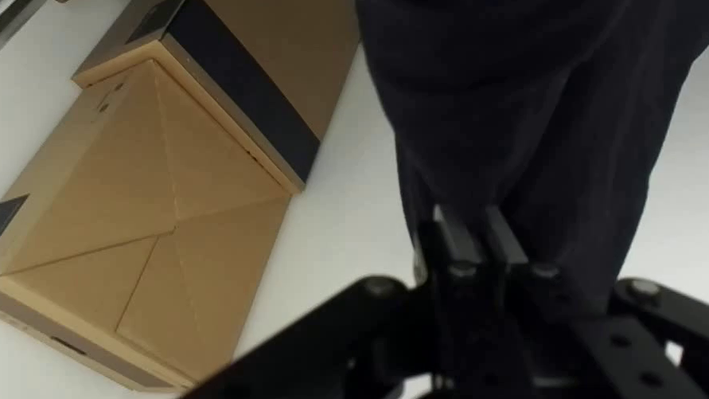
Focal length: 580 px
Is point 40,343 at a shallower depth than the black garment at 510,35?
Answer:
No.
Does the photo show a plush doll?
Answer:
No.
